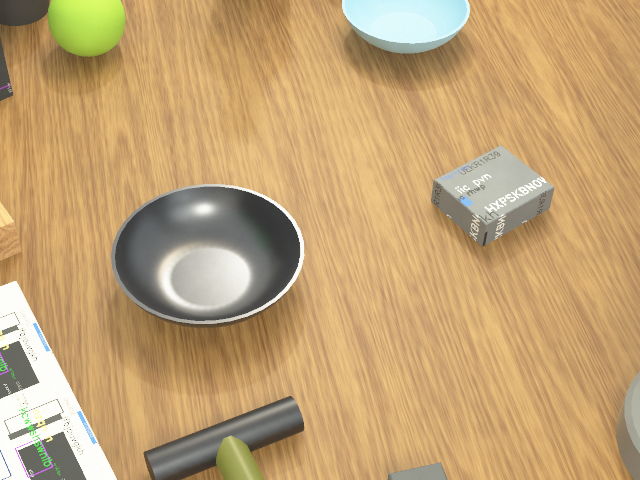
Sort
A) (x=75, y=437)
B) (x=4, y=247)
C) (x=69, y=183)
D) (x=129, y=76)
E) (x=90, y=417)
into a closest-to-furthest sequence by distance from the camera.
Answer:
(x=75, y=437) → (x=90, y=417) → (x=4, y=247) → (x=69, y=183) → (x=129, y=76)

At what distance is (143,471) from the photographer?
0.77 meters

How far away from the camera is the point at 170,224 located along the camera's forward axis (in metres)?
0.91

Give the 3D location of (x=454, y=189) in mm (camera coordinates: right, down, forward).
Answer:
(114, -43, 931)

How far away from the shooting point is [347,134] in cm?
101.9

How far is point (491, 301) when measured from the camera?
0.88 metres

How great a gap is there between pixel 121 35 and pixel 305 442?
49.2 centimetres

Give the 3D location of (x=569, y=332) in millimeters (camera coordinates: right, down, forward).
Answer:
(195, 72, 860)

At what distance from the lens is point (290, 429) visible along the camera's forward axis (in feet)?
2.53

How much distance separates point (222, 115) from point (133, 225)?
189 mm

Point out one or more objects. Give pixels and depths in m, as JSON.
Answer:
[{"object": "box", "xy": [492, 195], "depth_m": 0.926}]

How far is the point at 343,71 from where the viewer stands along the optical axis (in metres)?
1.08

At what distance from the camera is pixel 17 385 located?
1.860 ft

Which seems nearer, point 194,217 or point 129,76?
point 194,217

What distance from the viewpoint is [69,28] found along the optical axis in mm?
1046

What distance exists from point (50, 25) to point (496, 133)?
44.0 cm

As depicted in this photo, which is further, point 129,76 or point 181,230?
point 129,76

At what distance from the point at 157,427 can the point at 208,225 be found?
197 mm
